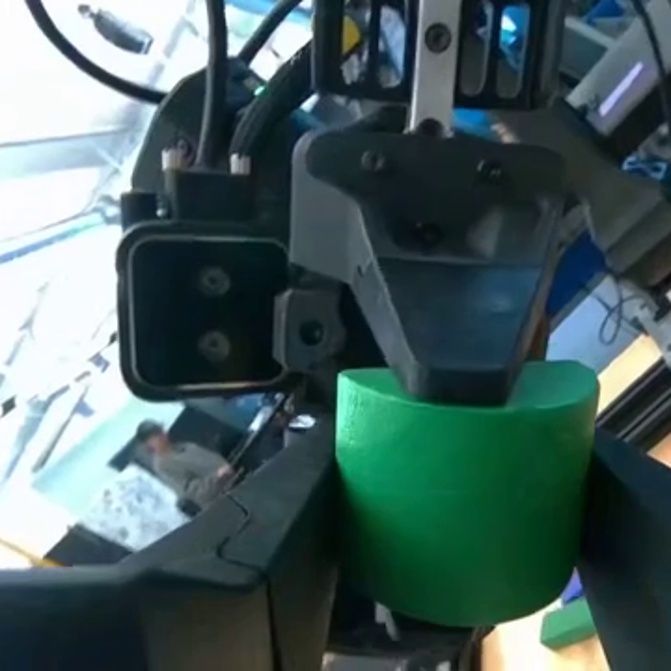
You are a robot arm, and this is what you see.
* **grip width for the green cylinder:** 1.3 inches
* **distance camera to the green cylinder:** 3.0 inches
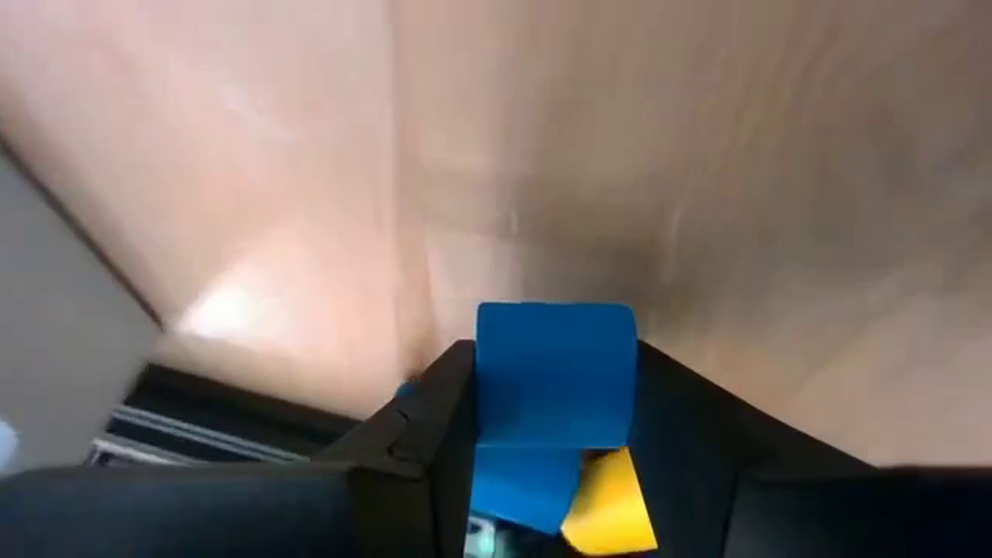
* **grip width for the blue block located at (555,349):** 1.2 inches
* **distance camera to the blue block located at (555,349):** 3.6 inches
